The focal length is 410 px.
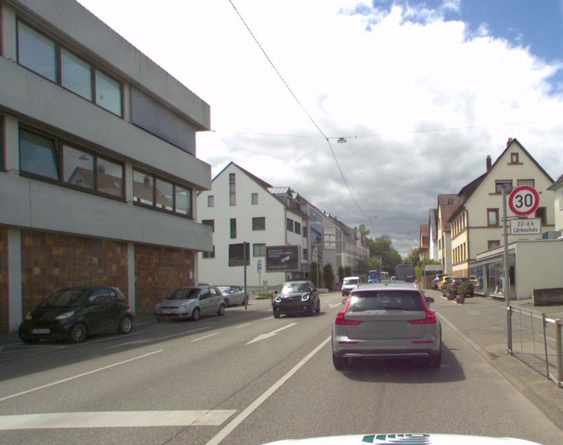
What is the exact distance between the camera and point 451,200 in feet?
175

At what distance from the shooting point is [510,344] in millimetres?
6882

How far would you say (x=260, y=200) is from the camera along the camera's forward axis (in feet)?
178

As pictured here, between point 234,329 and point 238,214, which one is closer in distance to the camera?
point 234,329

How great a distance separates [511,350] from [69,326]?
38.3ft

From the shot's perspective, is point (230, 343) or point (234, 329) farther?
point (234, 329)

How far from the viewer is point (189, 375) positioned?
7174 millimetres

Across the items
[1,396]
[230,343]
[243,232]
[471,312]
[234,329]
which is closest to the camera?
[1,396]

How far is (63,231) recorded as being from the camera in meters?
17.4

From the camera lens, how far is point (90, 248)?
19301 millimetres

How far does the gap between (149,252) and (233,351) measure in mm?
14004

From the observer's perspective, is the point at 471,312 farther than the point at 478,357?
Yes

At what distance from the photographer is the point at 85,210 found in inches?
726

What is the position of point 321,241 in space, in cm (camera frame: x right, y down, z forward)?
(634, 276, 6245)

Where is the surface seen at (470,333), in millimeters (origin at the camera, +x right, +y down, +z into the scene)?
(4882, 2810, 9752)

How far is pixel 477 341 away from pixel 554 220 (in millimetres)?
30844

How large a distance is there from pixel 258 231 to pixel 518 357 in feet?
157

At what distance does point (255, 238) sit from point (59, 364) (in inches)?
1748

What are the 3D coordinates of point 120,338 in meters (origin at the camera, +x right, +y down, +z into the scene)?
(-4.71, 3.56, 14.07)

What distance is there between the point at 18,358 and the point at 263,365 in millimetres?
6555

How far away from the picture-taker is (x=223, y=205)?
55.9 metres

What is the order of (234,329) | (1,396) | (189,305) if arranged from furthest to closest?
(189,305)
(234,329)
(1,396)

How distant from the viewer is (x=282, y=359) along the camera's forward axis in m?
7.86
